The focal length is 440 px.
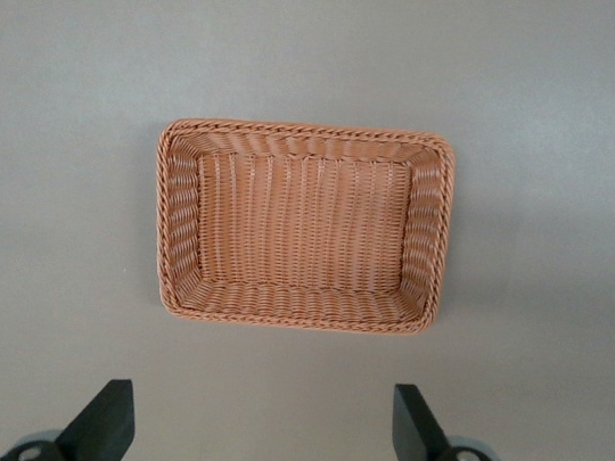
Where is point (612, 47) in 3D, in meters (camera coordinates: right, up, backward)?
(0.369, 0.222, -0.550)

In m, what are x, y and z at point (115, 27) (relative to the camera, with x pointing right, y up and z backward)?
(-0.240, 0.253, -0.545)

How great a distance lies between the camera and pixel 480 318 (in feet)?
2.006

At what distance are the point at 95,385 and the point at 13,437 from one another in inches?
6.49

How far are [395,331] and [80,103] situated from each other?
49.7 centimetres

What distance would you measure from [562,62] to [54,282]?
2.381 feet

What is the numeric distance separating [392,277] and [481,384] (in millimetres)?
208

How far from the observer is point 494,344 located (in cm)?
61.8

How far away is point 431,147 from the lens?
511mm

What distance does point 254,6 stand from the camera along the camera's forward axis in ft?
1.775

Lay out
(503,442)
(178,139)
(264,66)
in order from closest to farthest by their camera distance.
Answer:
1. (178,139)
2. (264,66)
3. (503,442)

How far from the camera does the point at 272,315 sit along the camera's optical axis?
55.5cm

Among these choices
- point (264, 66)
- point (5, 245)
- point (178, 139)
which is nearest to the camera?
point (178, 139)

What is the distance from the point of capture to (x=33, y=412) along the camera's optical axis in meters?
0.639

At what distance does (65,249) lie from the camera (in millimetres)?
595

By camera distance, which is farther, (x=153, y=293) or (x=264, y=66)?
(x=153, y=293)

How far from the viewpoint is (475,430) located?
0.642 m

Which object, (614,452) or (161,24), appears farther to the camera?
(614,452)

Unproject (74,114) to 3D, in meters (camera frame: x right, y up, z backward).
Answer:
(-0.303, 0.151, -0.563)

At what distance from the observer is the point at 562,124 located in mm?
566

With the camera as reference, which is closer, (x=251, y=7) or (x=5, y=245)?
(x=251, y=7)

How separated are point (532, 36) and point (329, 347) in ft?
1.553

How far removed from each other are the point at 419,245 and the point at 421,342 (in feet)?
0.494
